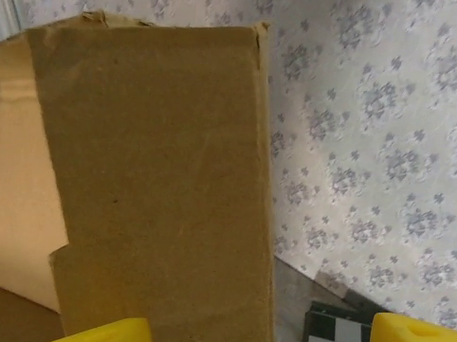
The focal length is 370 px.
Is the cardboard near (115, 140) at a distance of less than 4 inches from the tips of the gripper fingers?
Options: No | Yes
Yes
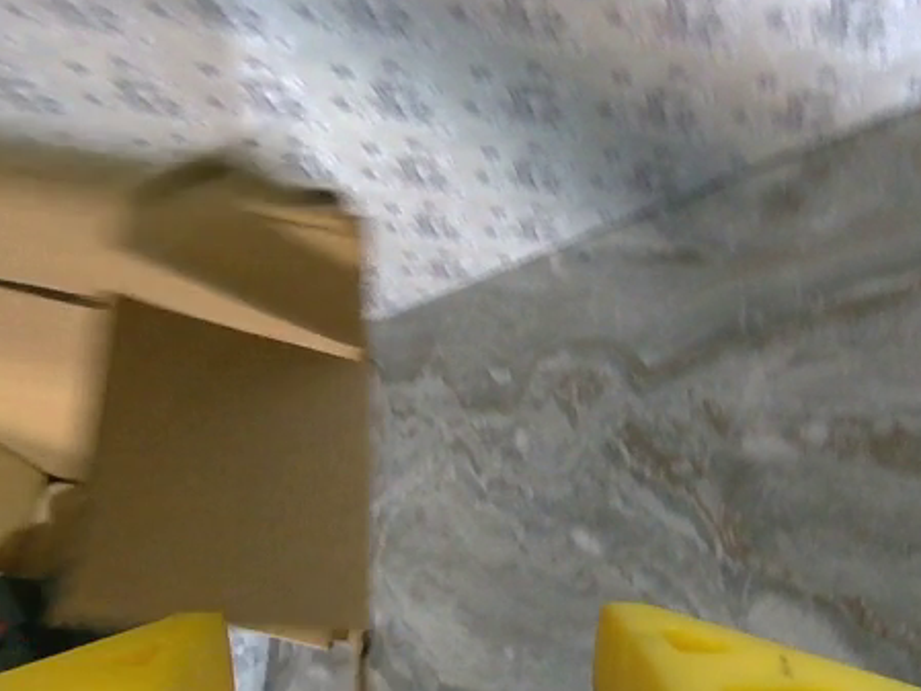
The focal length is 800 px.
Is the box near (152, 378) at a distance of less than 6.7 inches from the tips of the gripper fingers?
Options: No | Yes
Yes
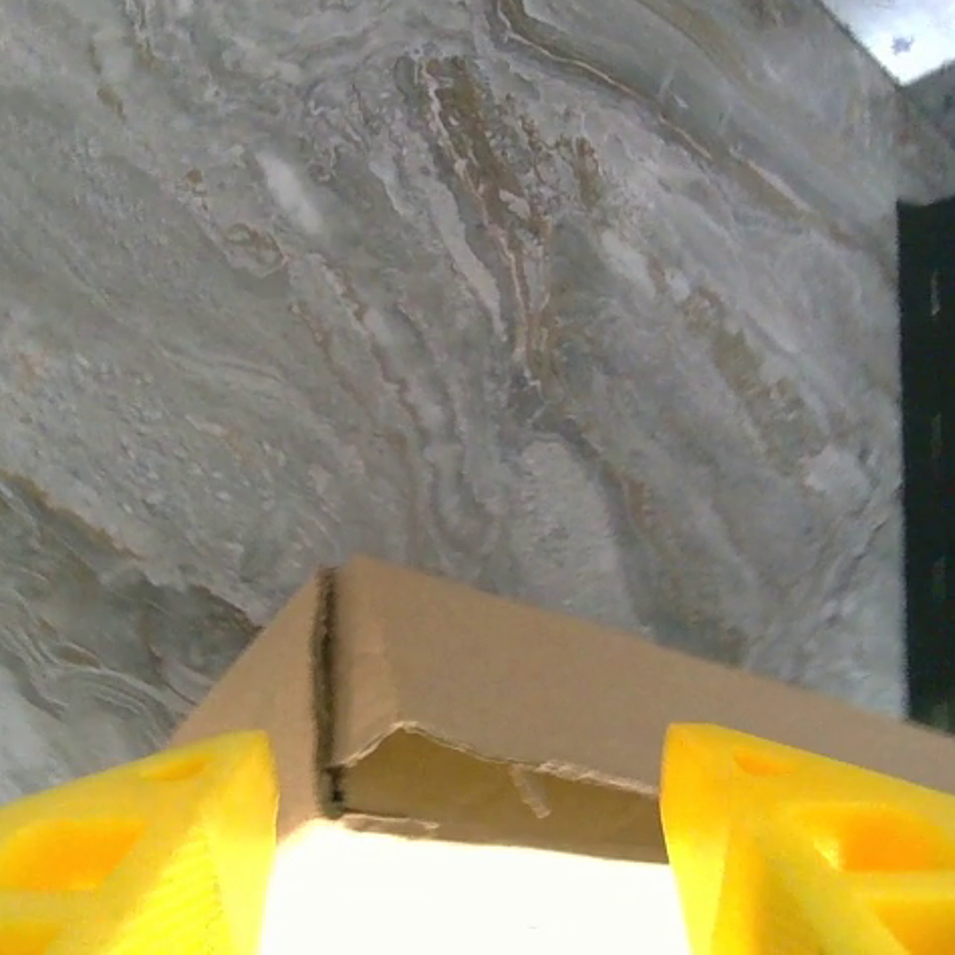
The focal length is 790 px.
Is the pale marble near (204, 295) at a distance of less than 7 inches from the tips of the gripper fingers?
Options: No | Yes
No
